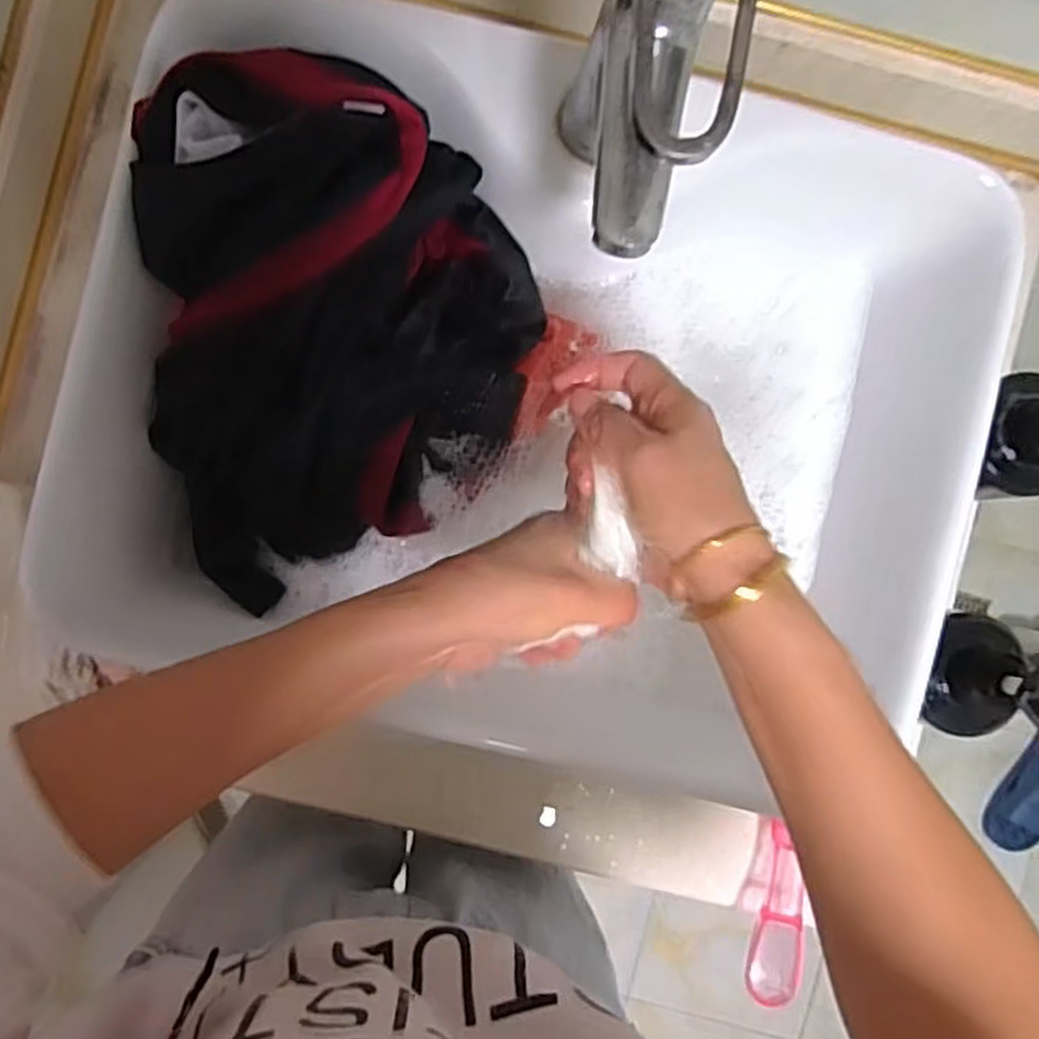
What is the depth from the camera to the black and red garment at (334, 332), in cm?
43.5
